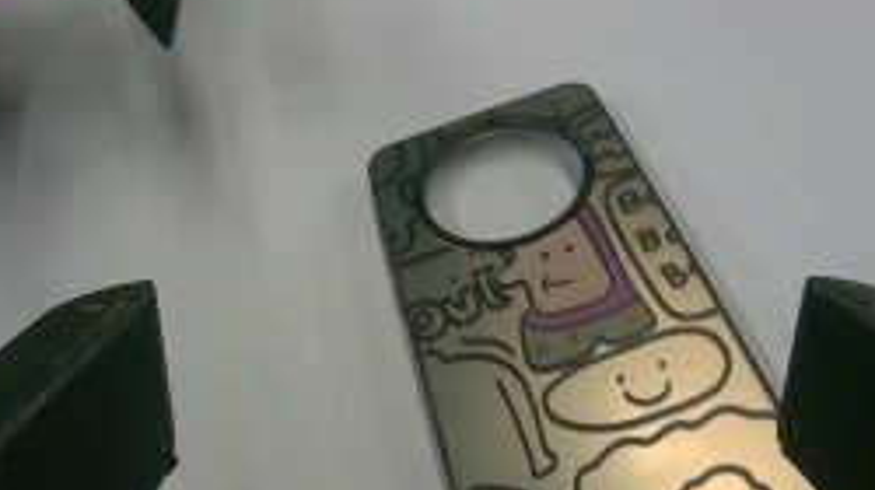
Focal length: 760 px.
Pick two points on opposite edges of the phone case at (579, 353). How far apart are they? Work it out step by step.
Actual size ≈ 7.9 cm
Edges: (427, 409), (720, 303)
Size in pixels = √((720 - 427)² + (409 - 303)²) = 312 px
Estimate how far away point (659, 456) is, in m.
0.174
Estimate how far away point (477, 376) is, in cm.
19.6
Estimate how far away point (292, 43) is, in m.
0.324
